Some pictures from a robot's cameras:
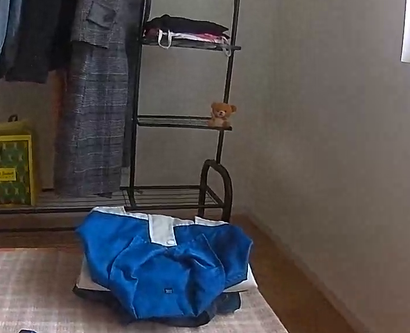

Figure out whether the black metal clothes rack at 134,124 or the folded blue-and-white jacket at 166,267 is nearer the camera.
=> The folded blue-and-white jacket, I think.
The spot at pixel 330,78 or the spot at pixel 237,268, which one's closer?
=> The nearer one is the spot at pixel 237,268.
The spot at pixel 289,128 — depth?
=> About 1.62m from the camera.
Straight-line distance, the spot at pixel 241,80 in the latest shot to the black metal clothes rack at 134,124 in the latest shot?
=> The distance is about 0.67m.
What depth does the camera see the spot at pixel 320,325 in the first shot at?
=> About 1.11m.
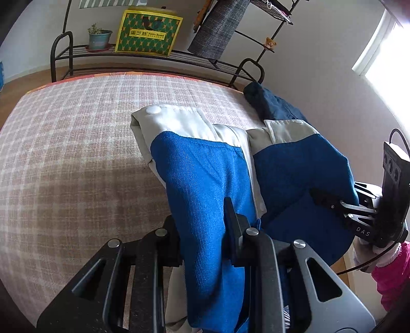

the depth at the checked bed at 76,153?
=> The camera is 0.20m from the checked bed at 76,153.
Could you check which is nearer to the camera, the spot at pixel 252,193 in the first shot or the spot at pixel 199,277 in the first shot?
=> The nearer one is the spot at pixel 199,277 in the first shot.
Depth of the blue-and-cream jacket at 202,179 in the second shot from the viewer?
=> Around 0.10m.
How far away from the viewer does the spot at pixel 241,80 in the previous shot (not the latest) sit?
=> I'd estimate 1.74m.
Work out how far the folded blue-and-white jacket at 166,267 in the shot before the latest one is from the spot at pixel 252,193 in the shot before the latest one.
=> About 1.36m, straight-line.
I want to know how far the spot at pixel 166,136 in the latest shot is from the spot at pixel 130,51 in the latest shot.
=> Around 0.89m, point to point.
